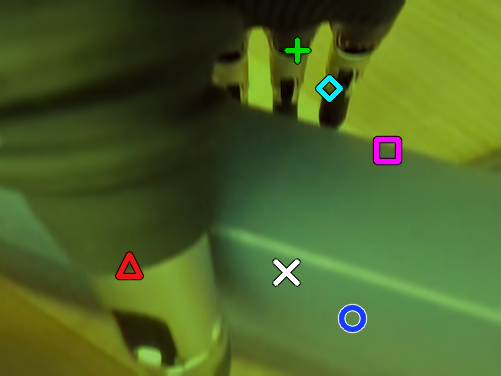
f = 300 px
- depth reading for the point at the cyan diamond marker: 5 in.
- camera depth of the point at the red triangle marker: 2 in.
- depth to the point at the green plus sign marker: 4 in.
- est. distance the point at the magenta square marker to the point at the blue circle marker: 2 in.
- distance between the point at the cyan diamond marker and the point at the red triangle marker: 4 in.
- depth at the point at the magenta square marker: 4 in.
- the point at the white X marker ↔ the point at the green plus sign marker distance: 3 in.
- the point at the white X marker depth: 3 in.
